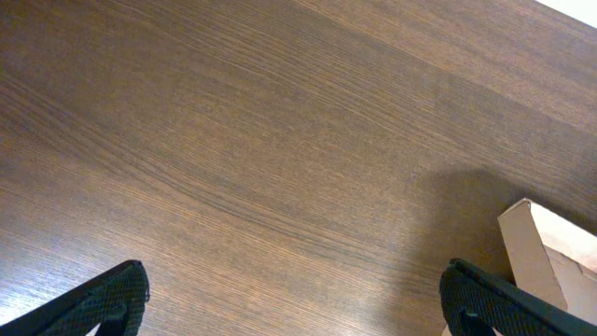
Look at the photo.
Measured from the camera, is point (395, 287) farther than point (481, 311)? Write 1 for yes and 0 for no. 1
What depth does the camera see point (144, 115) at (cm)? It's 34.2 cm away.
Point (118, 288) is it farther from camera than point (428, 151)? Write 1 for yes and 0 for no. 0
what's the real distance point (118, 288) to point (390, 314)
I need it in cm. They're about 33.9 cm apart.
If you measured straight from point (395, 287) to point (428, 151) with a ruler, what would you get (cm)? ~16.9 cm
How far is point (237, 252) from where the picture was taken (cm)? Roughly 33.8 cm.
